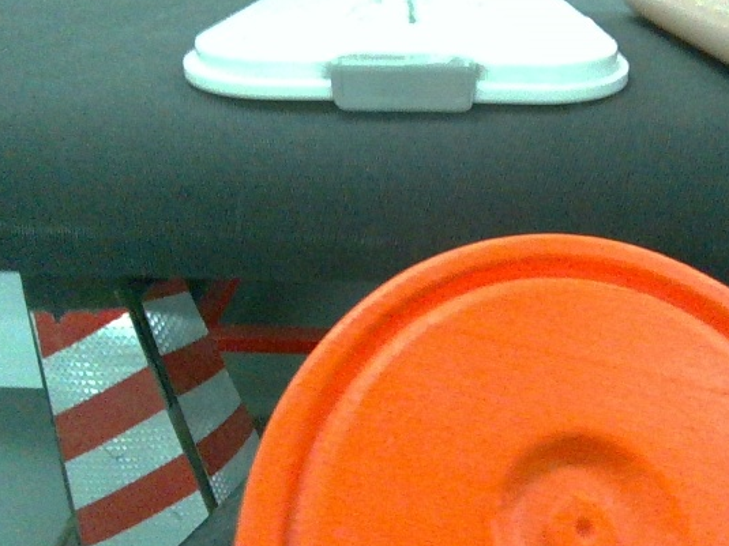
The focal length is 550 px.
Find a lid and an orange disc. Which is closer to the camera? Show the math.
Lid: pixel (269, 52), depth ≈ 25.1 cm
Orange disc: pixel (487, 391), depth ≈ 6.8 cm
Comparison: 6.8 < 25.1
Answer: orange disc
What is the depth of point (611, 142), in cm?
23.7
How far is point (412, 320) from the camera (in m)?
0.071
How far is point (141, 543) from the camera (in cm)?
68.5
